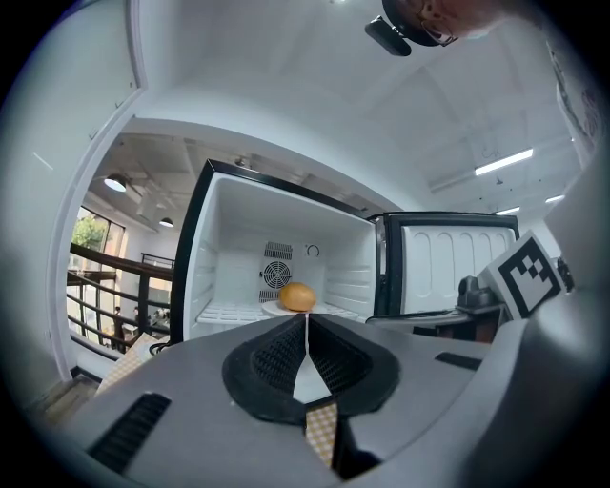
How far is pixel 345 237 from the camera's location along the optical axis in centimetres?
42.9

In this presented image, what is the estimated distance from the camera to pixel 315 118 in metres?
1.465

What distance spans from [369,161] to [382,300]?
2.097m

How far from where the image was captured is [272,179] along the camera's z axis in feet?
0.803

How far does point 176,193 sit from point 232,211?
4.393m

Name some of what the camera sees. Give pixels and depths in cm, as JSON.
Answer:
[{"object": "food", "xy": [298, 295], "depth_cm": 30.7}]

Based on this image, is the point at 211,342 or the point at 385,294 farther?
the point at 385,294

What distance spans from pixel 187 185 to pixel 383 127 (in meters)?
4.504

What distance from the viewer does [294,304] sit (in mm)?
303

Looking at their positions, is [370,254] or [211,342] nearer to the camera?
[211,342]

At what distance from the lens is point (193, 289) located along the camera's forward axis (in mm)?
174

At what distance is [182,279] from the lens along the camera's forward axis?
6.35 inches

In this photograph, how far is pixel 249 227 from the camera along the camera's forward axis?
0.403 metres

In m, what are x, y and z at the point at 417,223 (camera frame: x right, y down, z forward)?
(0.269, -0.047, 0.290)

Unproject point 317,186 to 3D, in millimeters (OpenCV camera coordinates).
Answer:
(304, -1341, 3235)

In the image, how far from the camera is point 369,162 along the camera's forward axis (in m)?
1.766

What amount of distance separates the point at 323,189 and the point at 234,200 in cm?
329.9

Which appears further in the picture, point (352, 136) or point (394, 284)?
point (352, 136)
